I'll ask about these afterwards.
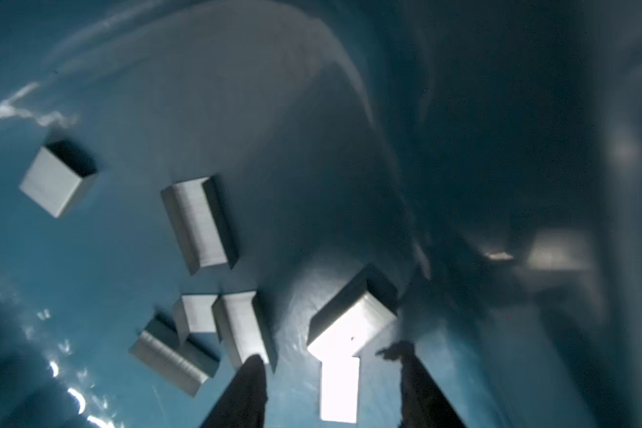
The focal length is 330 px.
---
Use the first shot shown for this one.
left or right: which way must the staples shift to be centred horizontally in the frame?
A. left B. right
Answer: B
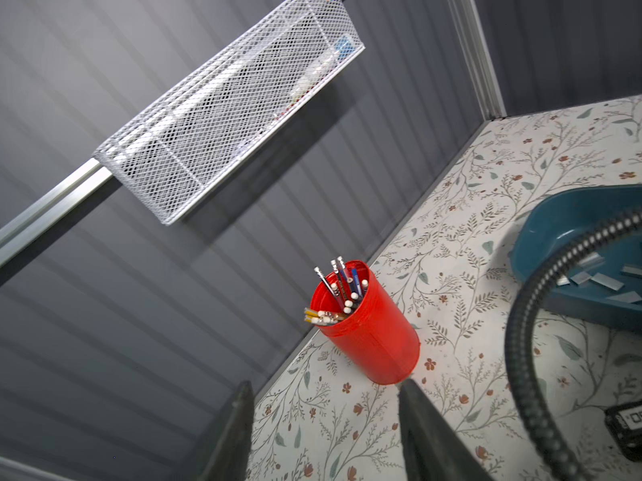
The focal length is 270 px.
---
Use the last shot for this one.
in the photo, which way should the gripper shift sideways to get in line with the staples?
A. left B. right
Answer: B
